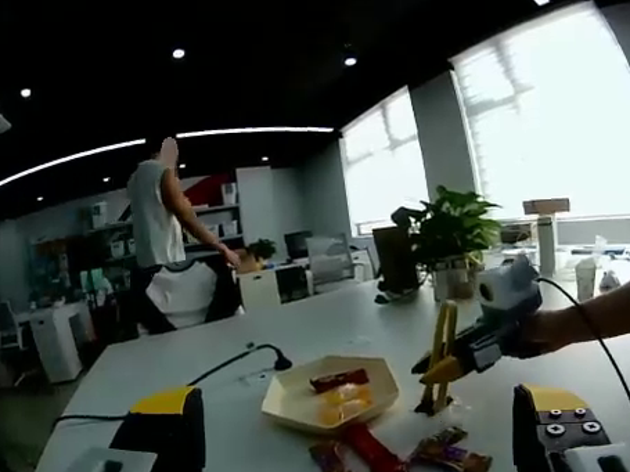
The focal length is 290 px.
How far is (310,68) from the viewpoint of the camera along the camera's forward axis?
297.0 centimetres

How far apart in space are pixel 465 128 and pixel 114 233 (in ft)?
17.893

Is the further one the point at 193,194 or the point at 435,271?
the point at 193,194

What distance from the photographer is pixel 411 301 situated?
0.895 m

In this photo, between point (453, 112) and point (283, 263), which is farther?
point (283, 263)

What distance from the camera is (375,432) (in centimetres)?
29.8

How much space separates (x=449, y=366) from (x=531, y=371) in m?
0.203

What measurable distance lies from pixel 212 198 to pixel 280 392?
5.019 meters

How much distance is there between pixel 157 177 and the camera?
1300 mm

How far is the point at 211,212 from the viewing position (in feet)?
16.121

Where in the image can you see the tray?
(290, 413)

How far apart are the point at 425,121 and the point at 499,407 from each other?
3.065 m

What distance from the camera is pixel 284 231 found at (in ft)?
17.631

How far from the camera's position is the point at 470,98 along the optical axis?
2276 millimetres

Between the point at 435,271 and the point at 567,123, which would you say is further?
the point at 567,123

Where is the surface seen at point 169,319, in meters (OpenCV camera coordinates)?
(-0.596, 0.313, 1.035)

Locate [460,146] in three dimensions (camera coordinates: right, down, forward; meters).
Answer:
(1.352, -0.896, 2.446)

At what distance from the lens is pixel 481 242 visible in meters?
0.838
